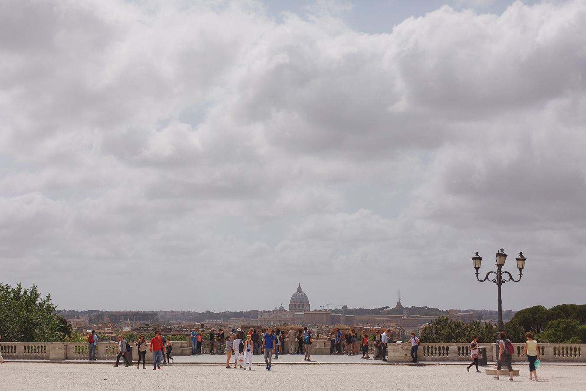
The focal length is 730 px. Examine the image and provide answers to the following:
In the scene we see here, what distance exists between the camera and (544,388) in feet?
63.2

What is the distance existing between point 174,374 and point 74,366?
5606 millimetres

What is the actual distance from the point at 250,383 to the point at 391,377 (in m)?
4.86

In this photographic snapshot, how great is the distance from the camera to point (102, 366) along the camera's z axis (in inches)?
1093

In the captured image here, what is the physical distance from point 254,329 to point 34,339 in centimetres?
1640

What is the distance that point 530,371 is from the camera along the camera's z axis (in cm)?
2188

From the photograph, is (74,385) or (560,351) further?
(560,351)

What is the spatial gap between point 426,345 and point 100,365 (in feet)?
42.8

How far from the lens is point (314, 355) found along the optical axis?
34469mm

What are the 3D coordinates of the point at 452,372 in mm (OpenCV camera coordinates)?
(5501, 6068, 25094)

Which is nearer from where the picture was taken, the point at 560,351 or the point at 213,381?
the point at 213,381

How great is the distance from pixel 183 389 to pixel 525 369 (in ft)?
42.4

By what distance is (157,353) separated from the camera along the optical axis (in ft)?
86.4

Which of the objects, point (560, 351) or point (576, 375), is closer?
point (576, 375)

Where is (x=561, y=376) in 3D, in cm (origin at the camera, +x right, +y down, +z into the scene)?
(848, 570, 2302)

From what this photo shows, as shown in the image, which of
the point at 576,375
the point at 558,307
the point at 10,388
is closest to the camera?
the point at 10,388

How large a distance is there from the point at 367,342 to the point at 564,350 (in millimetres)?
8202

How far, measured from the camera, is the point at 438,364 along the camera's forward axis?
92.7ft

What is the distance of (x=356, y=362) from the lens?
1160 inches

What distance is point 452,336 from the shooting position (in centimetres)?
3938

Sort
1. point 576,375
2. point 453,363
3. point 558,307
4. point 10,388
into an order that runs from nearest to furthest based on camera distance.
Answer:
point 10,388, point 576,375, point 453,363, point 558,307

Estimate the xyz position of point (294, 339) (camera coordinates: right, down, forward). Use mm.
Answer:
(52, 6855, 34656)

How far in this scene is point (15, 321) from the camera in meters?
39.8
